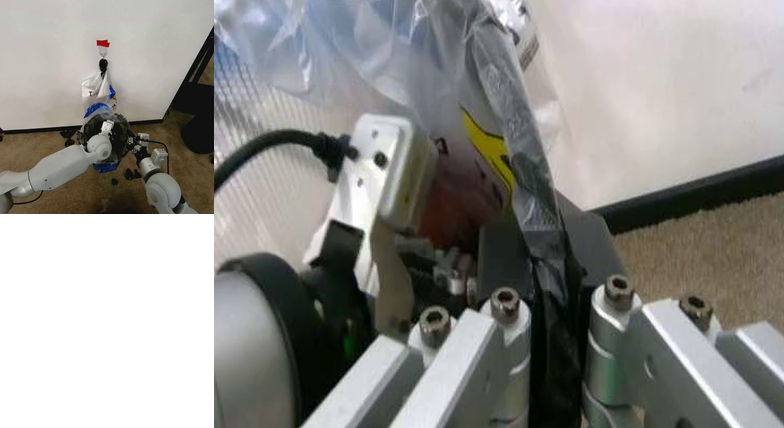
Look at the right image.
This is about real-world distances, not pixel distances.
Q: Based on this photo, what's the distance between the spot at (x=401, y=152) and the spot at (x=648, y=280)? Use a full sentence.
A: The straight-line distance between the spot at (x=401, y=152) and the spot at (x=648, y=280) is 442 millimeters.
Q: Based on this photo, what's the distance between the spot at (x=758, y=127) and the spot at (x=672, y=140)? Use a full sentence.
A: The straight-line distance between the spot at (x=758, y=127) and the spot at (x=672, y=140) is 108 millimeters.
Q: Based on this photo, what's the distance between the spot at (x=373, y=231) and the spot at (x=589, y=306)? Use a full sentence.
A: The straight-line distance between the spot at (x=373, y=231) and the spot at (x=589, y=306) is 113 millimeters.
Q: Measured from the camera, is the spot at (x=402, y=186) farther than the spot at (x=758, y=127)?
A: no
